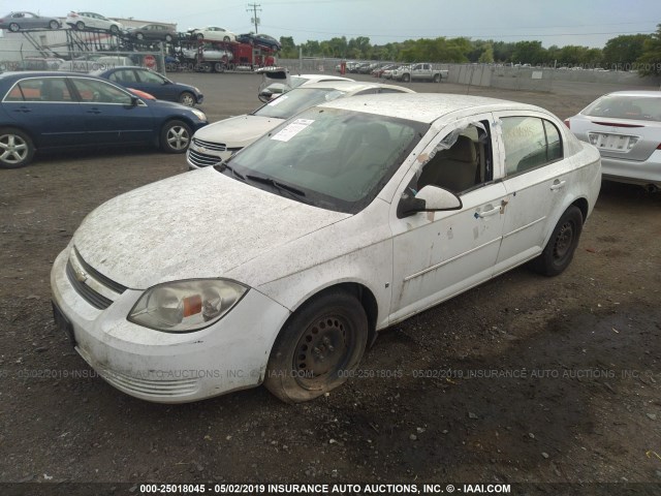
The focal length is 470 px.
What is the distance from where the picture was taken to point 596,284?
4.43 m

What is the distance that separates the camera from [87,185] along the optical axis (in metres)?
6.83

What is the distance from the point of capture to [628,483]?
2.30 m

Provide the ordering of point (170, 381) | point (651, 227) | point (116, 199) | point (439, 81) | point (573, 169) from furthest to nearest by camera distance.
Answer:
1. point (439, 81)
2. point (651, 227)
3. point (573, 169)
4. point (116, 199)
5. point (170, 381)

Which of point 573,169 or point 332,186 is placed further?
point 573,169

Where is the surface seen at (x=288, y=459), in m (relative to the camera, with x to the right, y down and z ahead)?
(-0.21, 1.04, 2.31)

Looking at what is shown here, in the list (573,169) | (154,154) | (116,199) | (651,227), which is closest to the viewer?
(116,199)

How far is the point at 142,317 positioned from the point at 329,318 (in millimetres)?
982

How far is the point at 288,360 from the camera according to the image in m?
2.46

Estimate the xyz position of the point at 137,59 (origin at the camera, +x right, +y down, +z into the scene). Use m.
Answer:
(-8.11, -7.94, 19.72)

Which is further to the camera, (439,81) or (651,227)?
(439,81)

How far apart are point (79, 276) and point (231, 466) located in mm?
1292

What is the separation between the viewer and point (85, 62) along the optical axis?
55.9 ft

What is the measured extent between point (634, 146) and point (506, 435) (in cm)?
548

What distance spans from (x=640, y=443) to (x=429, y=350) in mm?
1283

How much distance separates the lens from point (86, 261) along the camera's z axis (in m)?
2.53

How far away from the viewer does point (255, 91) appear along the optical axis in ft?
82.6

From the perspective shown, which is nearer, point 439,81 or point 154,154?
point 154,154

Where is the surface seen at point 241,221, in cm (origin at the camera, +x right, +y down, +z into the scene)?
(-49, -15, 259)

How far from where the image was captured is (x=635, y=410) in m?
2.81

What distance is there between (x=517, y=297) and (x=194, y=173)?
2.92m

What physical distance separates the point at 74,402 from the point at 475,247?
2700mm

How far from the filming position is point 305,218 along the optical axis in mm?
2605
